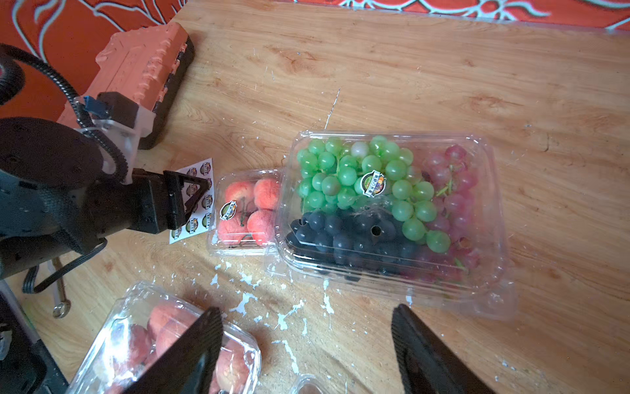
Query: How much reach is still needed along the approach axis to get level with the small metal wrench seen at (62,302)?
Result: approx. 15.3 centimetres
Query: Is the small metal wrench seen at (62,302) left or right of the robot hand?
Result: left
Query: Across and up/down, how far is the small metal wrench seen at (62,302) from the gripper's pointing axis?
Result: left: 35.7 centimetres, then down: 18.8 centimetres
